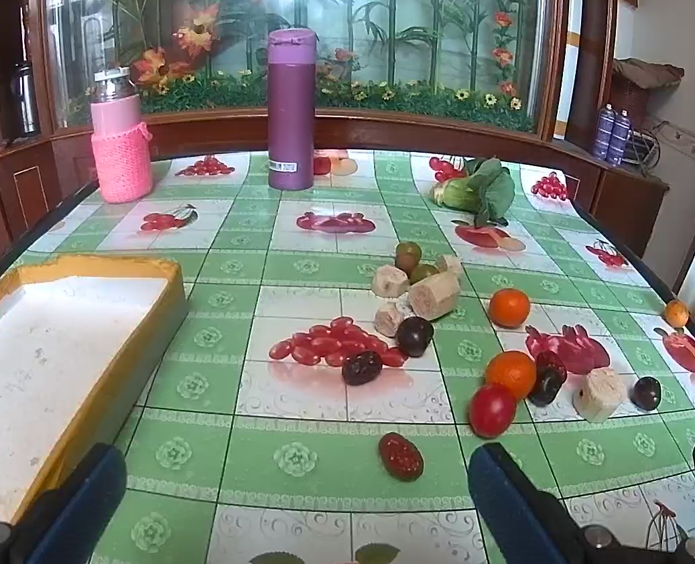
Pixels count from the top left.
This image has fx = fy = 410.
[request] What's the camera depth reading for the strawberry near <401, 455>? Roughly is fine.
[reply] The depth is 20 cm.
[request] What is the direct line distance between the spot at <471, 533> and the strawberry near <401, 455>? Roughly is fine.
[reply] Approximately 6 cm.
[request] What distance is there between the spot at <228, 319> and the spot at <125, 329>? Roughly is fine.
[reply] roughly 8 cm
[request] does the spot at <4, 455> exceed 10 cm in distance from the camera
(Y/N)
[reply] Y.
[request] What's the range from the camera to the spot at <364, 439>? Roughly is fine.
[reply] It's roughly 22 cm from the lens.
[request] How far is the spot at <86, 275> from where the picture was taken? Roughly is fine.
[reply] 29 cm from the camera.
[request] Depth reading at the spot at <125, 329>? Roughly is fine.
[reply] Depth: 28 cm.
